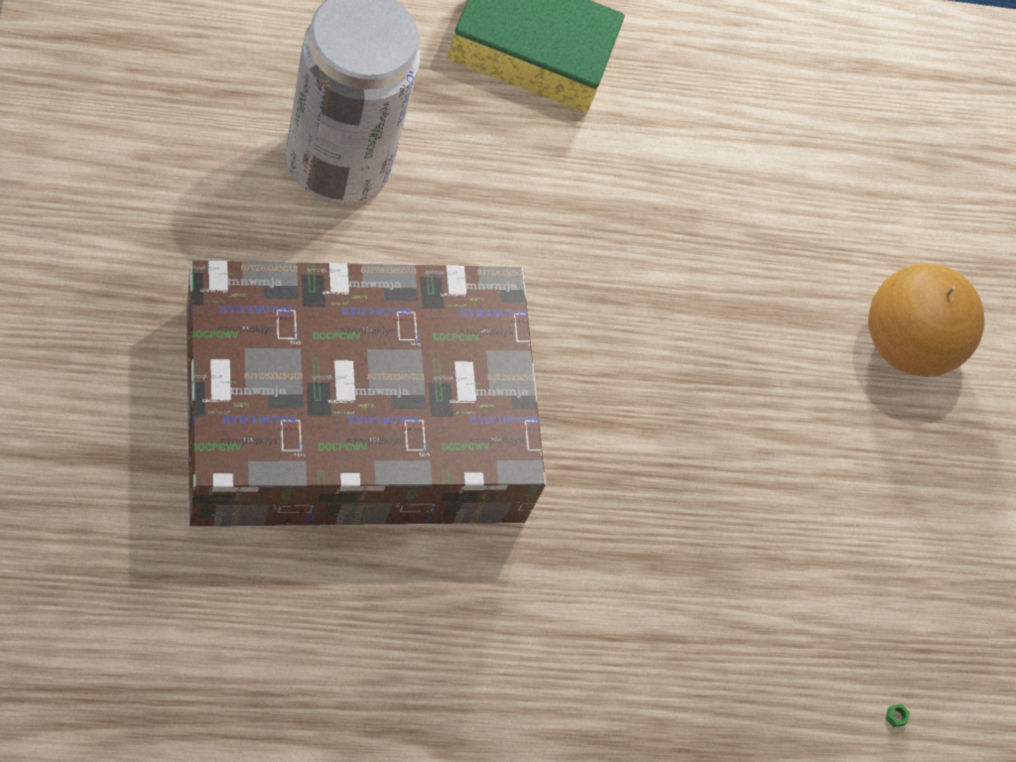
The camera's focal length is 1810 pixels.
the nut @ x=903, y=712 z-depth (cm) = 116.0
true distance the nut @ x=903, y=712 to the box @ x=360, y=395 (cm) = 40.3
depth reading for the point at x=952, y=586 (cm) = 121.2
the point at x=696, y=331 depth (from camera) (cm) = 126.1
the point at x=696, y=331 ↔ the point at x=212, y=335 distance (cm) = 34.6
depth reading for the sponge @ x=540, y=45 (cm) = 129.9
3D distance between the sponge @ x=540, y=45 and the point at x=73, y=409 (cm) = 42.4
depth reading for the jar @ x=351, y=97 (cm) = 113.6
